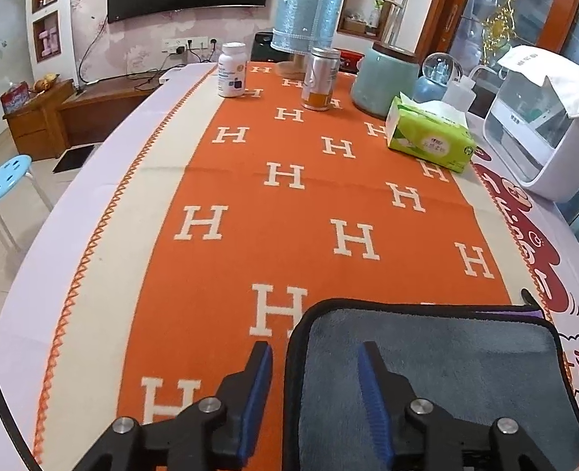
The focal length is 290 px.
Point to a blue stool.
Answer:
[5, 180]

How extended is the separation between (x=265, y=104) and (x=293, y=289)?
372 mm

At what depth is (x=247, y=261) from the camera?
254 mm

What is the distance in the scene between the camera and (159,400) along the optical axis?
165 mm

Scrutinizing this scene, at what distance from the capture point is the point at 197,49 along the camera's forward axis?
1.649 meters

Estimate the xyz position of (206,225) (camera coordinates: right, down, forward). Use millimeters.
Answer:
(-80, -10, 277)

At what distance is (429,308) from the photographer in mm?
231

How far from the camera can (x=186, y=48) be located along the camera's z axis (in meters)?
1.625

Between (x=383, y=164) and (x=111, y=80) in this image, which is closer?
(x=383, y=164)

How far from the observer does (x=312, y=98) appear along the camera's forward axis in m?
0.469

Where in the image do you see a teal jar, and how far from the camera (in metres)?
(385,82), 0.452 metres

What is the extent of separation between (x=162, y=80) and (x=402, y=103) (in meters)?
1.645

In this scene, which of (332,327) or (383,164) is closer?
(332,327)

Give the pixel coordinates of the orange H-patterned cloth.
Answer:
(313, 201)

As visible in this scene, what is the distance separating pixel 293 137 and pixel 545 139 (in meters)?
0.465

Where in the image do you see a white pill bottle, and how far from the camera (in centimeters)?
(232, 70), 45.2 centimeters

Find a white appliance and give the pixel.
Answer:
(557, 129)

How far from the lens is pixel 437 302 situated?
0.803 ft

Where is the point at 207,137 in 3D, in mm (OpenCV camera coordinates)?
(-115, -139, 387)

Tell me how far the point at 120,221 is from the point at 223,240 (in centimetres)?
11.9

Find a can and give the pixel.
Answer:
(321, 79)

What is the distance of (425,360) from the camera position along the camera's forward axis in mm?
195

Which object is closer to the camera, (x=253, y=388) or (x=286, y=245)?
(x=253, y=388)
